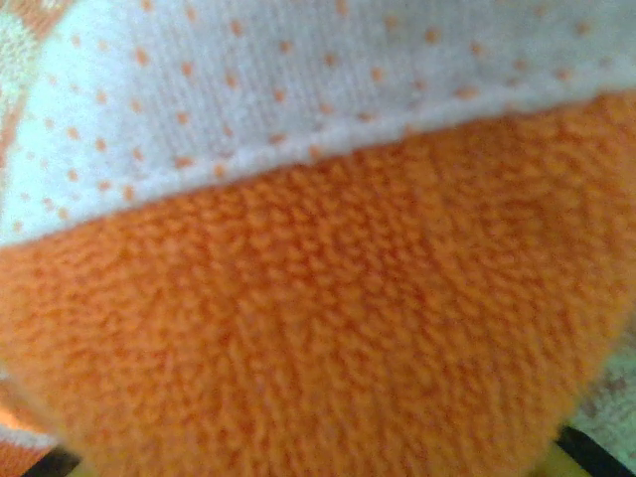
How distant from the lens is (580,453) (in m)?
0.06

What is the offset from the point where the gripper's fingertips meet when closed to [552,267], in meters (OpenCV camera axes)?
(0.034, -0.030, -0.035)

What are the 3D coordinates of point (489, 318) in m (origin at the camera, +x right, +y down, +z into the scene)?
(0.025, 0.012, 0.057)

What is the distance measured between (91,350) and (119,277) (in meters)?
0.01

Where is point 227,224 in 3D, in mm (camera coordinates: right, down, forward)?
(-14, -2, 56)

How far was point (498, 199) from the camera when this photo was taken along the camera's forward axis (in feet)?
0.19

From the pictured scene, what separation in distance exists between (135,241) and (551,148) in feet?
0.20

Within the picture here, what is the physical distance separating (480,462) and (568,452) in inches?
0.49

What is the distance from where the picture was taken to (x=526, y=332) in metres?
0.06

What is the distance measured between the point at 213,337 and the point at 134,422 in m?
0.02

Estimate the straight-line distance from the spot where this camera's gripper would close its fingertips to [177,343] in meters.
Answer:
0.05

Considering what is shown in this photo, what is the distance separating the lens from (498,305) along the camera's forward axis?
2.26 inches

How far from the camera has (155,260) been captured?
0.06m

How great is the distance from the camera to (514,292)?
5.7 cm

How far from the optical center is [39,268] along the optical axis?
0.201 feet

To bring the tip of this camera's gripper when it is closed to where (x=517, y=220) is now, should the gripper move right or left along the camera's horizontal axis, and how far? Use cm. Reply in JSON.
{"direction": "right", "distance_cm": 2.8}

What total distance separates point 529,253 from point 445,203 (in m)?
0.01

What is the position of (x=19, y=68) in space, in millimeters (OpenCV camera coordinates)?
(-94, -52, 120)

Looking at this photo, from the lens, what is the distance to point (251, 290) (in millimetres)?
58

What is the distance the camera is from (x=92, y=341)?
0.193ft
